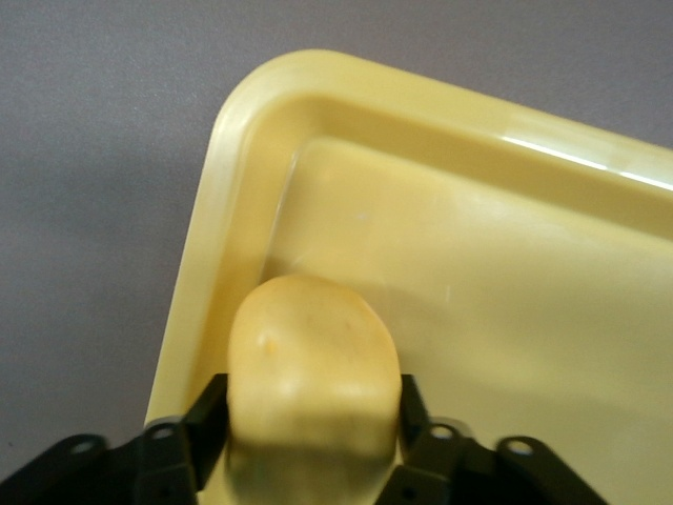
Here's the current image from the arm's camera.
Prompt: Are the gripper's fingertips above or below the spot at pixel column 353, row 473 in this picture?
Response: above

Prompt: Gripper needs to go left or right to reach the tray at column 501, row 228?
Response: right

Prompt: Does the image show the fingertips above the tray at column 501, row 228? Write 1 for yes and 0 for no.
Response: 0

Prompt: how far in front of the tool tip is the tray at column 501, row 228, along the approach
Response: ~14 mm

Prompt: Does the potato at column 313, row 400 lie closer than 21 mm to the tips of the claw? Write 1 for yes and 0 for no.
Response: 0

